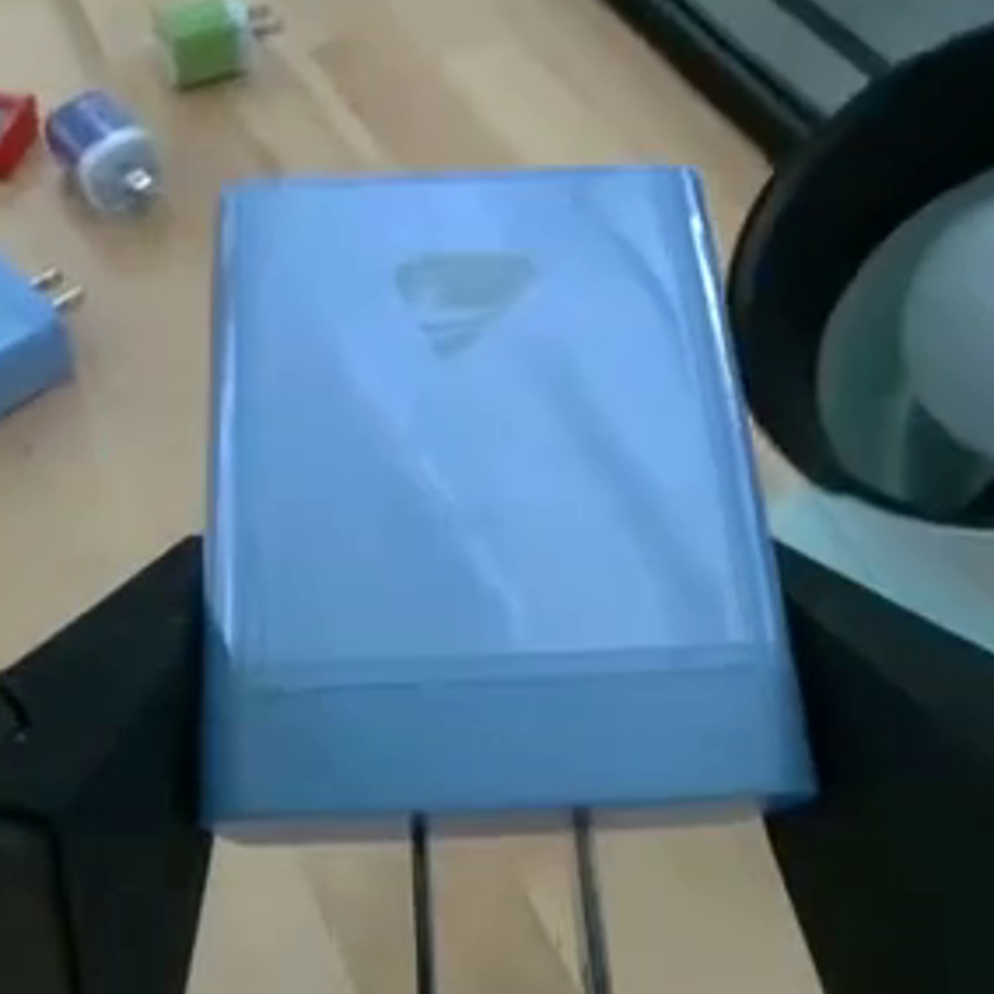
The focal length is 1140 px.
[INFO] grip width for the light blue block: 4 centimeters
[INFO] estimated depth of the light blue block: 9 centimeters
